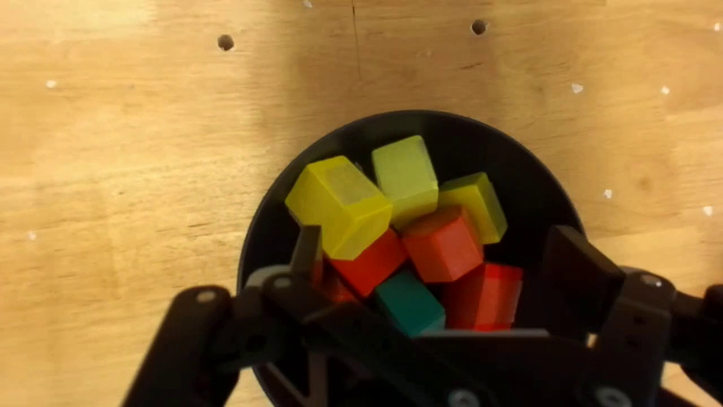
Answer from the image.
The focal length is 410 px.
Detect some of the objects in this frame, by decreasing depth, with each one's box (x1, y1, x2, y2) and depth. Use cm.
red block: [442, 263, 522, 331], 22.1 cm
green block: [375, 271, 446, 336], 21.9 cm
red block: [329, 228, 407, 297], 21.6 cm
black bowl: [237, 111, 583, 406], 21.4 cm
yellow block: [439, 172, 508, 244], 21.2 cm
yellow block: [372, 136, 438, 228], 20.9 cm
red block: [402, 206, 484, 283], 20.2 cm
yellow block: [285, 156, 392, 260], 18.6 cm

